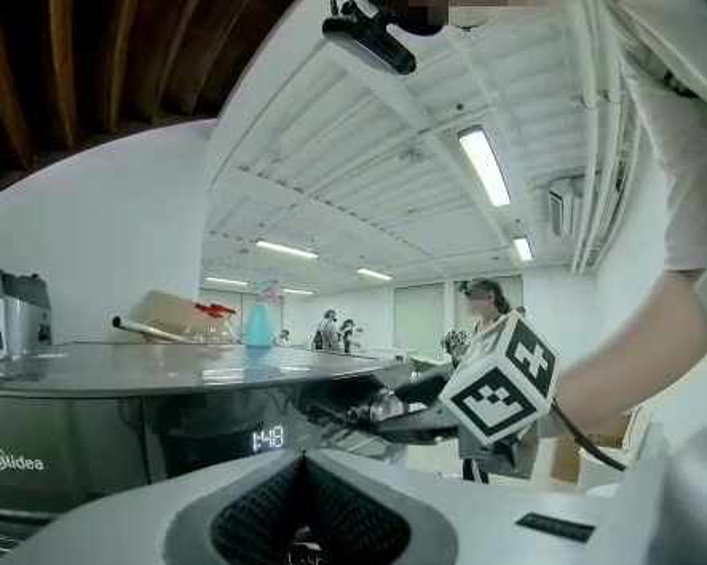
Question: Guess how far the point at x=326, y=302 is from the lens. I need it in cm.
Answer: 551.6 centimetres

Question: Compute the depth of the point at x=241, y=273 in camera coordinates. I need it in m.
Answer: 5.044 metres

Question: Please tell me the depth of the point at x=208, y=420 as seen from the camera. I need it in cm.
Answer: 14.0 centimetres

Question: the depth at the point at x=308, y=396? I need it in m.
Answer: 0.216 metres

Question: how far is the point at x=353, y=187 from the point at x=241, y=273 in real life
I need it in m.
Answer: 3.368 metres

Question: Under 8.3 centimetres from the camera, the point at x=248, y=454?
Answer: no

